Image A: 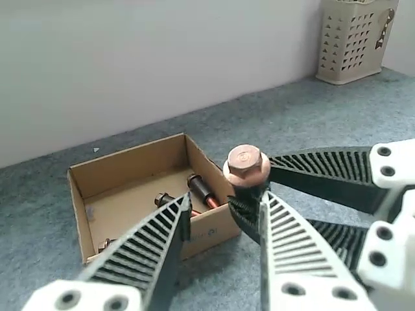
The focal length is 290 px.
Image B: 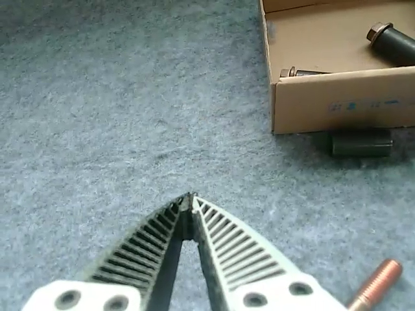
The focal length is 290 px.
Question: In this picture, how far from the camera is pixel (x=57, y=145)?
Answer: 247 millimeters

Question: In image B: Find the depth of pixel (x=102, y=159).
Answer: 230 millimeters

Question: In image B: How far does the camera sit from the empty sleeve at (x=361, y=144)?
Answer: 179 millimeters

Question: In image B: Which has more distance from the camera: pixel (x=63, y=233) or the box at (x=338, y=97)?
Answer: Pixel (x=63, y=233)

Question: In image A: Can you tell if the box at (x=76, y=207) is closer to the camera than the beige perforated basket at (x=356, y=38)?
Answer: Yes

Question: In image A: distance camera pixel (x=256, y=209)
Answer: 133 millimeters

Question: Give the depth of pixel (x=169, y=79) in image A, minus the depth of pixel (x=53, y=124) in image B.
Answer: 242 millimeters

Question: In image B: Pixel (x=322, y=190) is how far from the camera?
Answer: 184 millimeters

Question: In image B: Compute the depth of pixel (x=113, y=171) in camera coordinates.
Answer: 222 millimeters

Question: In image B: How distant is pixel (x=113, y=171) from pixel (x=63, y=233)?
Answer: 54 millimeters

